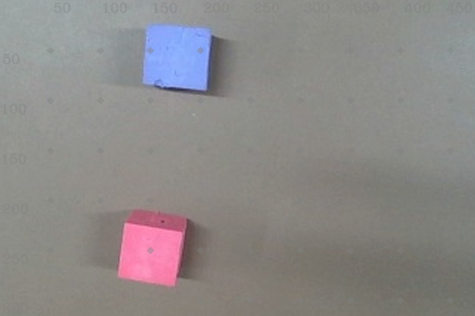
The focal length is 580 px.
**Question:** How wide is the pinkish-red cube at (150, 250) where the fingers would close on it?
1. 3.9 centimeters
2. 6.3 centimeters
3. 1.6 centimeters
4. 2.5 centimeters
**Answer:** 2.

